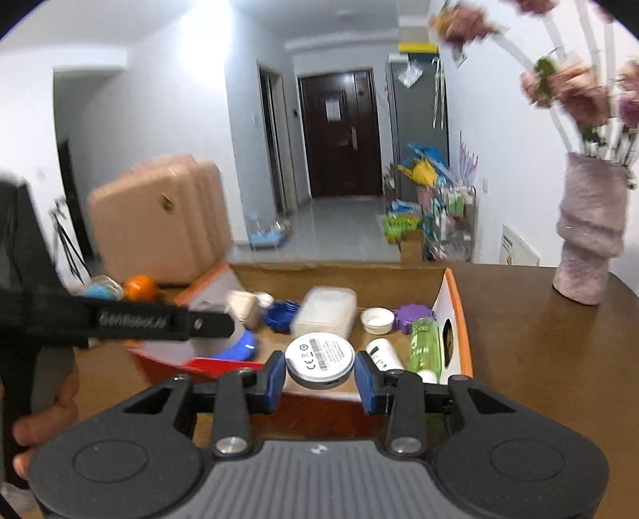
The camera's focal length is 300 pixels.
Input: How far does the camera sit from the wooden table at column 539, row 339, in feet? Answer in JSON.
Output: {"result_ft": 1.0}
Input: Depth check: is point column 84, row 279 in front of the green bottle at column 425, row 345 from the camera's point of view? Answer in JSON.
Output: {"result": false}
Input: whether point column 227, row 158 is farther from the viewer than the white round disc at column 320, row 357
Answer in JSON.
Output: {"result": true}
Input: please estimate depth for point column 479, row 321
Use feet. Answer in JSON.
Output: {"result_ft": 1.2}
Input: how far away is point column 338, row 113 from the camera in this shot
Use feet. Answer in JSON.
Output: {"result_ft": 13.3}
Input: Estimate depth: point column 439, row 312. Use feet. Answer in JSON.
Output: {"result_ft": 1.2}
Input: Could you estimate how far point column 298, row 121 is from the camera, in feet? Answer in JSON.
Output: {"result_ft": 13.7}
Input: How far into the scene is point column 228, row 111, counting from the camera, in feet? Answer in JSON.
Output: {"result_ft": 7.6}
